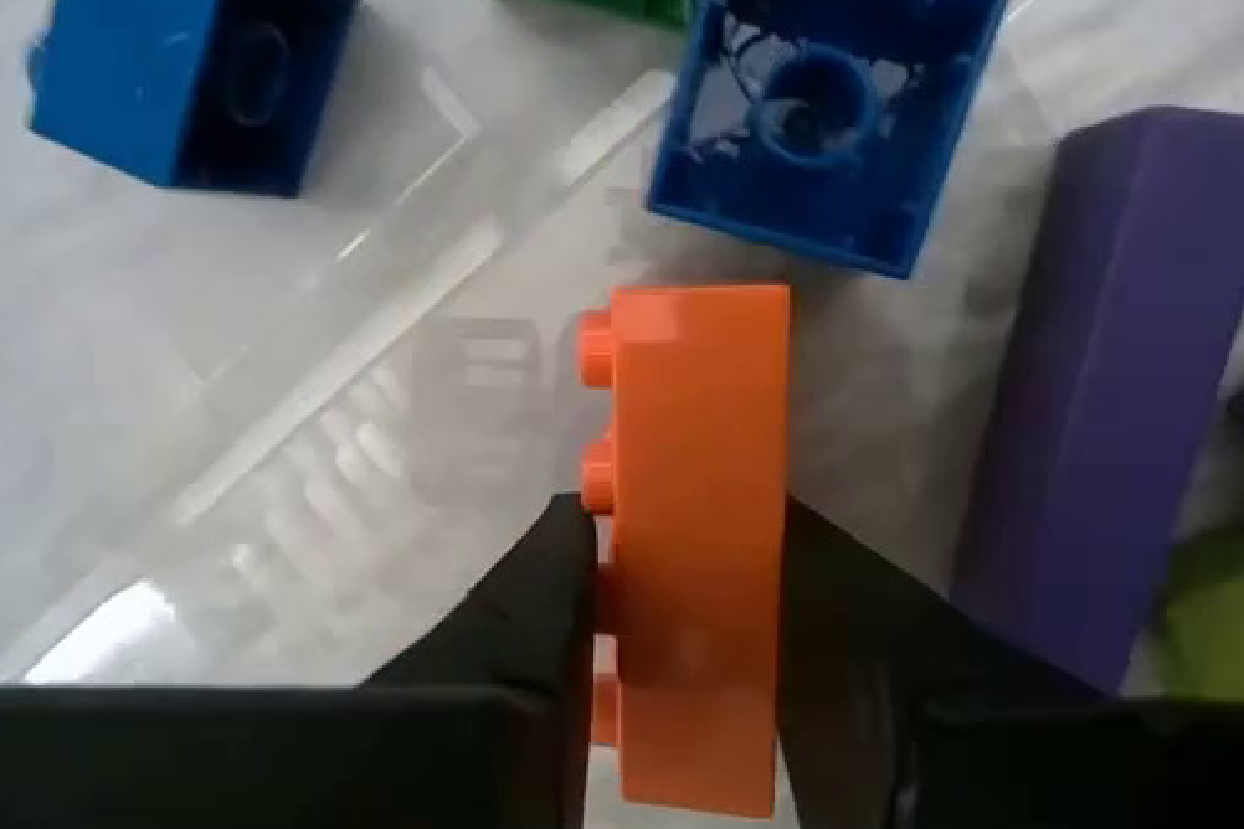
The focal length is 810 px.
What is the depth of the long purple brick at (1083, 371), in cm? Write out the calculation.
Physical size ≈ 2.5 cm
Opposite edges: (1006, 348), (1213, 411)
Size in the image = √((1213 - 1006)² + (411 - 348)²) = 216 px
Distance = focal length × physical size / size in the image = 810 × 2.5 / 216 = 9.4 cm
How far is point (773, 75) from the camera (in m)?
0.09
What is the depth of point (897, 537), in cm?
11.6
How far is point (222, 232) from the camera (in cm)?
12.2
